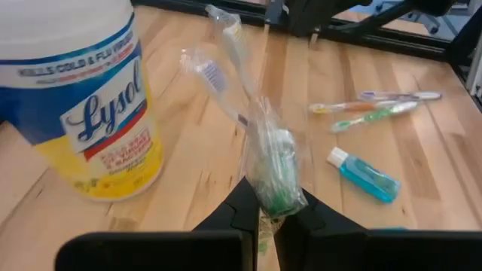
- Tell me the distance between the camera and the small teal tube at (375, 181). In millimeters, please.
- Maybe 303 millimeters.
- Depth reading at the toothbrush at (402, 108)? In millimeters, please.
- Looks like 408 millimeters.
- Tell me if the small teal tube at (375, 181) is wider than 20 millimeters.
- yes
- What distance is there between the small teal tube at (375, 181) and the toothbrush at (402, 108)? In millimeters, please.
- That's roughly 181 millimeters.
